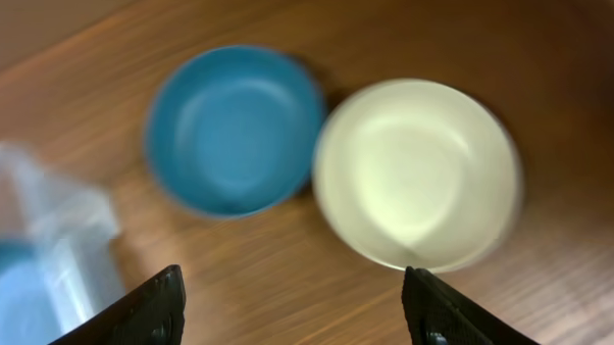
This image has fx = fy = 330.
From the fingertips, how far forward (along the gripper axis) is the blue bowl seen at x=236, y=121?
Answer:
13.1 in
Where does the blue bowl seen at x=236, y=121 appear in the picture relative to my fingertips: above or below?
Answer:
above
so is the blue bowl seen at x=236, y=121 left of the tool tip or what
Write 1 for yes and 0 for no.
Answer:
1
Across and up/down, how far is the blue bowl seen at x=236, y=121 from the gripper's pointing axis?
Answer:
3.4 in left and 2.4 in down
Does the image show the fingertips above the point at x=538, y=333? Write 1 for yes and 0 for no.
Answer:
1
